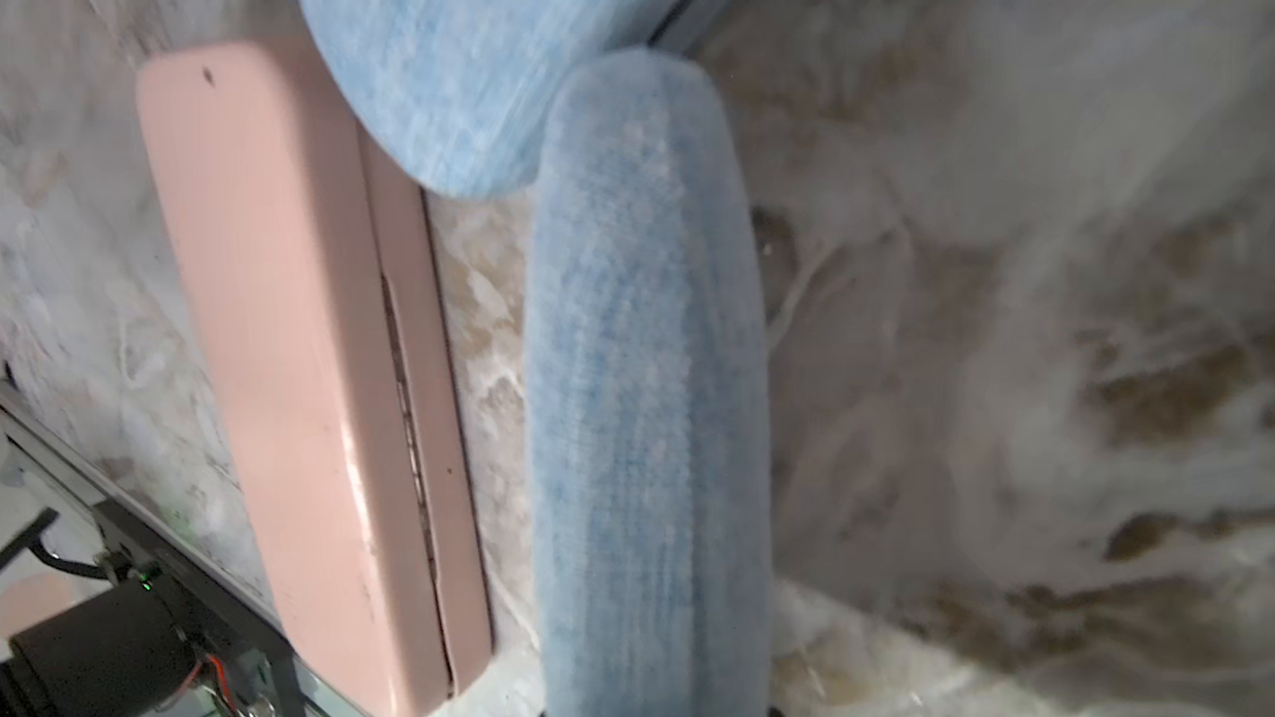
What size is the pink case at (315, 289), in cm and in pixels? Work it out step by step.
Physical size ≈ 14.9 cm
Opposite edges: (246, 41), (433, 708)
Size in the image = √((433 - 246)² + (708 - 41)²) = 693 px
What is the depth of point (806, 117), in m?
0.091
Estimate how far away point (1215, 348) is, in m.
0.075
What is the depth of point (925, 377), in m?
0.094
